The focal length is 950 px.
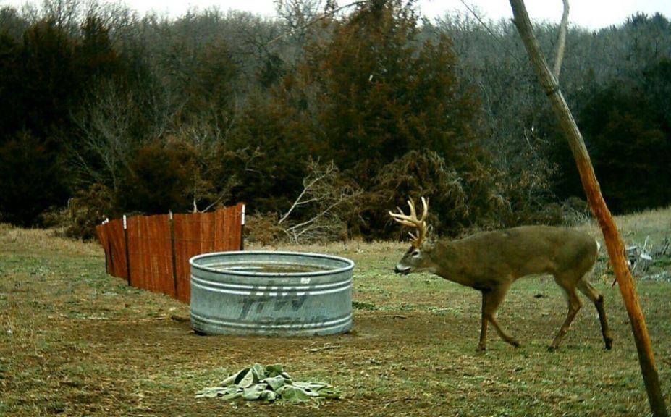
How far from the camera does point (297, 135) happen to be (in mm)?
33938

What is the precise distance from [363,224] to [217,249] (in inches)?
748

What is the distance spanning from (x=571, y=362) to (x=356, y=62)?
25893 mm

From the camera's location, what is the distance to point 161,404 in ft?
21.5

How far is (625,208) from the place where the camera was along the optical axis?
44.4 m

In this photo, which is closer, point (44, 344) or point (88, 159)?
point (44, 344)

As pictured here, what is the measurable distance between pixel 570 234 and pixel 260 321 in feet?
11.2

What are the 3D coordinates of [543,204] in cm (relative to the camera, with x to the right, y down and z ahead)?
(873, -17, 3984)

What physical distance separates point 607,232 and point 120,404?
344 cm

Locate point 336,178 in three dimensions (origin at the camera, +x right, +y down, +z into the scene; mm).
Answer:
(25, -1022, 32375)

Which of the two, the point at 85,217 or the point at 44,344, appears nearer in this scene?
the point at 44,344

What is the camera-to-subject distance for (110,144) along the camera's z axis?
3469 cm

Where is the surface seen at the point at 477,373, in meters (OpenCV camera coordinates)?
(1.18, 1.38, 7.94)

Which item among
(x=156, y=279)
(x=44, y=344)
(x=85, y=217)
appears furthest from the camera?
(x=85, y=217)

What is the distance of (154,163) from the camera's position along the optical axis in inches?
1084

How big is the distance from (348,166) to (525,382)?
87.6 ft

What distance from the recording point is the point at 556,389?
24.2 ft

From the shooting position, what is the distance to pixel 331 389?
7.00 metres

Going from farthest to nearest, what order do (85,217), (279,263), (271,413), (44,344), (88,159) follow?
(88,159) > (85,217) > (279,263) > (44,344) > (271,413)

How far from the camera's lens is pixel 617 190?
45000mm

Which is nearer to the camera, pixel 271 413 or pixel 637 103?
pixel 271 413

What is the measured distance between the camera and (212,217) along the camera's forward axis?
13383 mm

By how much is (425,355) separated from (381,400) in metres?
1.98
